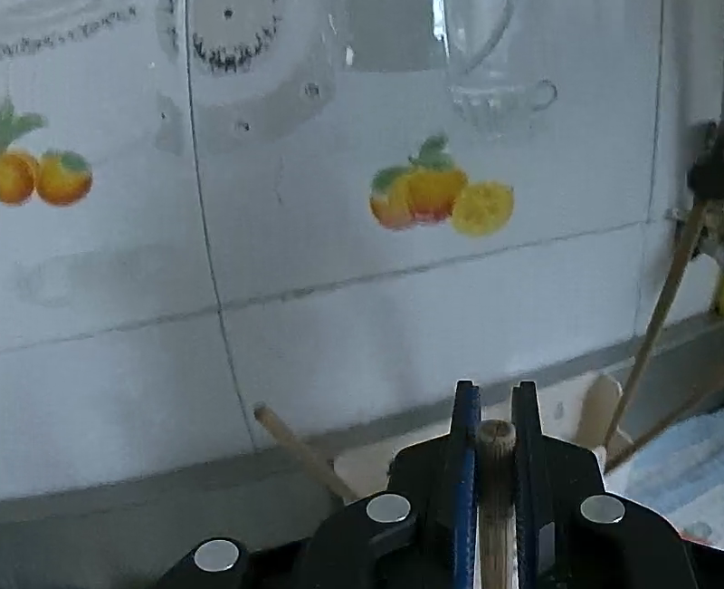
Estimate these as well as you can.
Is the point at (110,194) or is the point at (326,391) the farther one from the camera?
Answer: The point at (326,391).
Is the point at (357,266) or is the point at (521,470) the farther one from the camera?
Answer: The point at (357,266).
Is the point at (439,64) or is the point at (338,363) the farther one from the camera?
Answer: The point at (338,363).
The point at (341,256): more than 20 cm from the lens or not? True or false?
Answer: True.
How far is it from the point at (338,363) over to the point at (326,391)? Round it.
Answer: About 2 cm.
